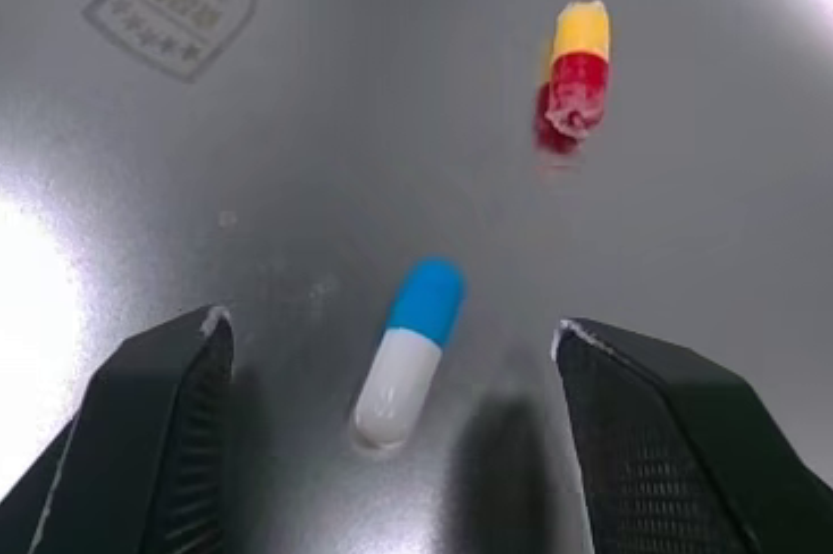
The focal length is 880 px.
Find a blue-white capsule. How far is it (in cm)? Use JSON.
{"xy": [425, 309], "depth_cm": 11.0}
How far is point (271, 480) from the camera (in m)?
0.104
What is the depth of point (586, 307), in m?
0.117
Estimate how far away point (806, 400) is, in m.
0.115
